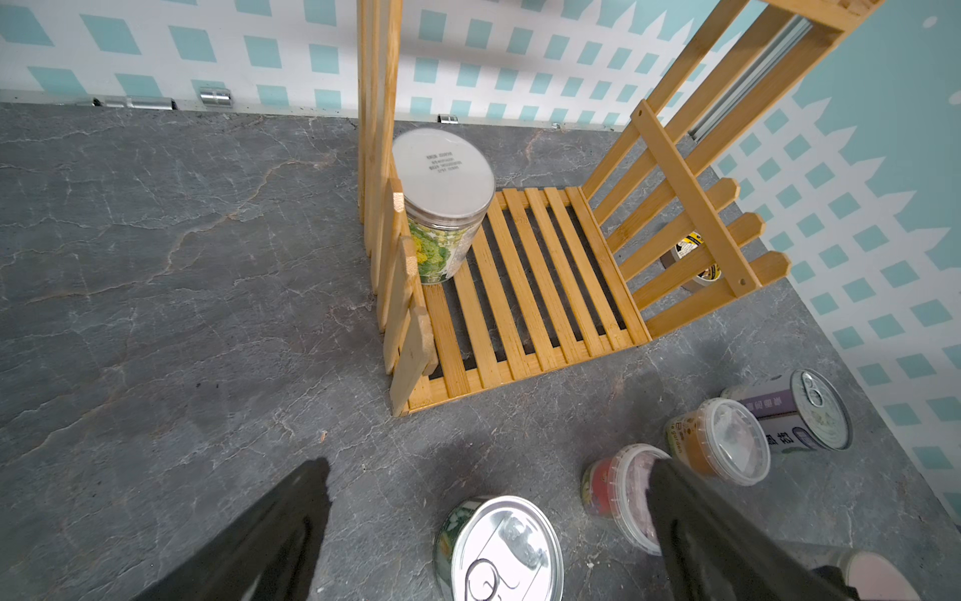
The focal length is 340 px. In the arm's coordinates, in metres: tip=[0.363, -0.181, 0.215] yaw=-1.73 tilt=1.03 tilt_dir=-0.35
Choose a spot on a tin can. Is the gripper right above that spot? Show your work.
Tin can: pixel (796, 405)
Where the gripper would land: (407, 495)
Gap right in the picture: about 0.356 m
Gap up in the picture: about 0.071 m
Picture right, in the arm's axes = (cos(yaw), sin(yaw)) = (cos(-1.73), sin(-1.73)) = (-0.159, -0.987)
Picture up, in the arm's axes = (-sin(yaw), cos(yaw)) = (0.987, -0.159)
Move = gap right * picture right + gap up * picture up = 0.356 * (-0.159, -0.987) + 0.071 * (0.987, -0.159) = (0.013, -0.363) m
New position = tip + move = (0.363, -0.181) + (0.013, -0.363) = (0.376, -0.544) m
Length of the move = sqrt(0.013^2 + (-0.363)^2) = 0.363 m
Lined up (within 0.02 m)? 0.363 >= 0.02, so no
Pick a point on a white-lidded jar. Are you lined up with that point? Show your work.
White-lidded jar: pixel (445, 174)
Where the gripper would land: (407, 495)
Gap right in the picture: about -0.007 m (measured parallel to the ground, though from here the point appears right of the landing spot)
Gap up in the picture: about 0.197 m
Picture right, in the arm's axes = (cos(yaw), sin(yaw)) = (cos(-1.73), sin(-1.73)) = (-0.159, -0.987)
Picture up, in the arm's axes = (-sin(yaw), cos(yaw)) = (0.987, -0.159)
Move = gap right * picture right + gap up * picture up = -0.007 * (-0.159, -0.987) + 0.197 * (0.987, -0.159) = (0.196, -0.024) m
New position = tip + move = (0.363, -0.181) + (0.196, -0.024) = (0.559, -0.205) m
Length of the move = sqrt(0.196^2 + (-0.024)^2) = 0.197 m
Lined up (within 0.02 m)? 0.197 >= 0.02, so no
